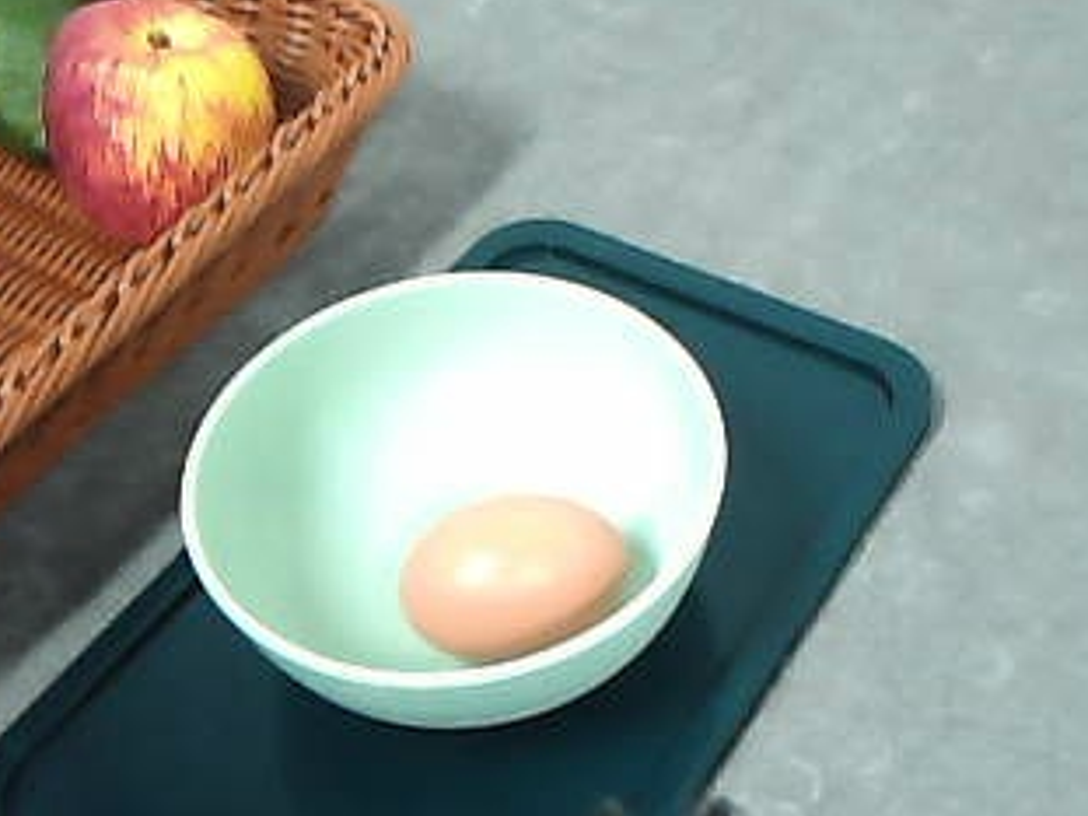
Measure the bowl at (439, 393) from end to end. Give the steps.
True size: about 13.2 cm
Endpoints: (183, 499), (718, 499)
Size in the image = 718 - 183 = 535 px
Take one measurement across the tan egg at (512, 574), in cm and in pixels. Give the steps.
True size: about 5.7 cm
Endpoints: (408, 609), (620, 538)
Size in the image = sqrt((620 - 408)^2 + (609 - 538)^2) = 224 px
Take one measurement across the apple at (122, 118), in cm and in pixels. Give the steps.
True size: about 7.0 cm
Endpoints: (58, 177), (227, 24)
Size in the image = sqrt((227 - 58)^2 + (177 - 24)^2) = 228 px
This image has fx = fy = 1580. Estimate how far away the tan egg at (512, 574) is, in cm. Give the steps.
Distance from the camera = focal length * true size / size in the image = 1580 * 5.7 / 224 = 40.2 cm
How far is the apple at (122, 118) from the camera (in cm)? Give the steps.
Distance from the camera = focal length * true size / size in the image = 1580 * 7.0 / 228 = 48.5 cm
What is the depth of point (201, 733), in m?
0.413
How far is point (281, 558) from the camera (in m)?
0.414
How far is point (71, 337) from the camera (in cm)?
42.4
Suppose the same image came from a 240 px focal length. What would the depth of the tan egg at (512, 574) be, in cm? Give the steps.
Distance from the camera = focal length * true size / size in the image = 240 * 5.7 / 224 = 6.1 cm
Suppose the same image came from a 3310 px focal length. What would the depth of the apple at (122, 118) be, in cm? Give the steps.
Distance from the camera = focal length * true size / size in the image = 3310 * 7.0 / 228 = 101.6 cm
